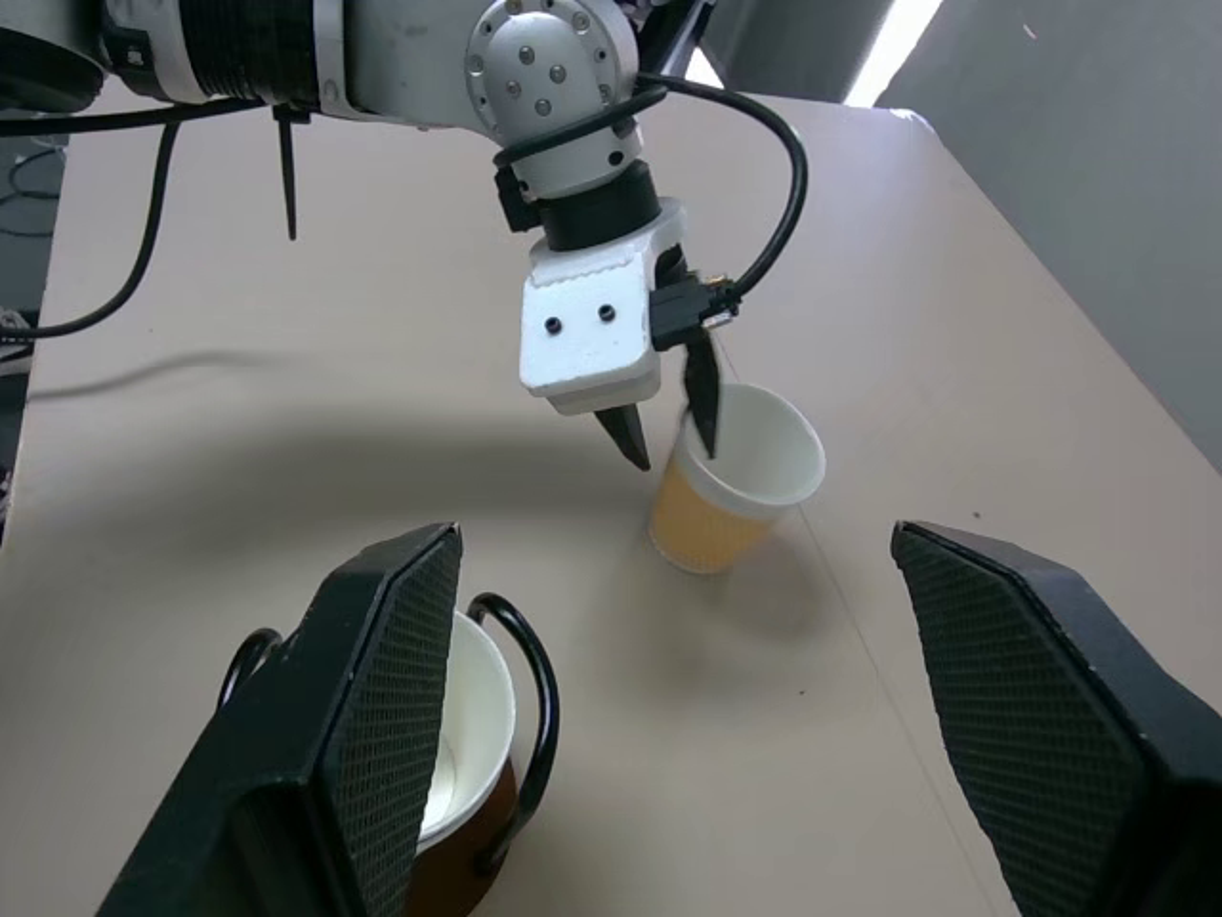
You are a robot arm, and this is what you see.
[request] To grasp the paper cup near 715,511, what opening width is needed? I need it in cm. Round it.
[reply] Roughly 6cm.
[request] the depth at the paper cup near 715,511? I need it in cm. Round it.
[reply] Its depth is about 36cm.
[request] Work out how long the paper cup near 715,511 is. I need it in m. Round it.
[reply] 0.10m end to end.
